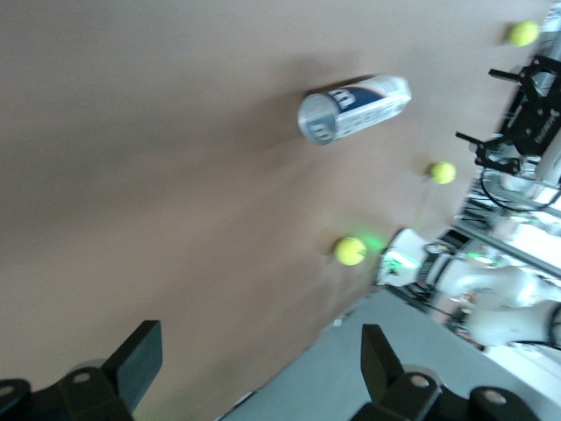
Input: What would it take, sideways and vertically, for the arm to point at the can, in cm?
Output: Right: 8.3 cm / up: 17.6 cm
Input: How far forward of the tool tip is the can, along the tool axis, in cm?
Output: 33.8 cm
